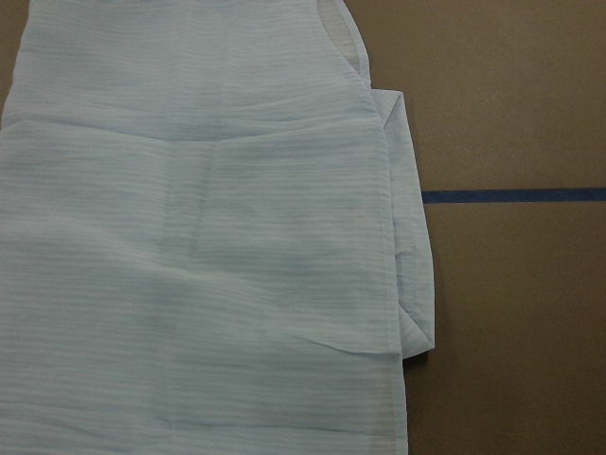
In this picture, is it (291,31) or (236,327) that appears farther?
(291,31)

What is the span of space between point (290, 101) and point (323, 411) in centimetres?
23.8

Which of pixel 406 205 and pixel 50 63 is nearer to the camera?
pixel 406 205

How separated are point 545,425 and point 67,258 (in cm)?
35.6

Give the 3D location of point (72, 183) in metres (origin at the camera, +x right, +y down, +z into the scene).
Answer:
(-0.197, -0.036, 0.371)

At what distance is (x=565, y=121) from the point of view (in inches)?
12.85

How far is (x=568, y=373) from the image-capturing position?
0.885 feet

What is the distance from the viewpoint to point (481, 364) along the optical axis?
28.0 cm

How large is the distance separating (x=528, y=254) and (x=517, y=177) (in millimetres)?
58

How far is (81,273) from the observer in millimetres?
340

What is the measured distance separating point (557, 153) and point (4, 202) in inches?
17.62

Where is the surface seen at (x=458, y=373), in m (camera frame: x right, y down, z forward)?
(0.099, 0.094, 0.281)

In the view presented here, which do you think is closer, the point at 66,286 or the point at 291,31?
the point at 66,286

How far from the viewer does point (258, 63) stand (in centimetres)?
38.4

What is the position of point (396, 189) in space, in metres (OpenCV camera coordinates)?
(0.068, -0.027, 0.325)

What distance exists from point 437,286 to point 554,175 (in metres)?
0.118

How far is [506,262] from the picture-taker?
11.75 inches

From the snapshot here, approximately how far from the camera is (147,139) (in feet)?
1.229

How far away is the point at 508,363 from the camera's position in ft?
0.910

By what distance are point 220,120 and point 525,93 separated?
9.66 inches

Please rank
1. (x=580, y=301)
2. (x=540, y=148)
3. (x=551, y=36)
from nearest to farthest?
(x=580, y=301)
(x=540, y=148)
(x=551, y=36)

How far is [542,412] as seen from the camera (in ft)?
0.870

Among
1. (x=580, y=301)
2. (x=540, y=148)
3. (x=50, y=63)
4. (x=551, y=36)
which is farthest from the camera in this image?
(x=50, y=63)
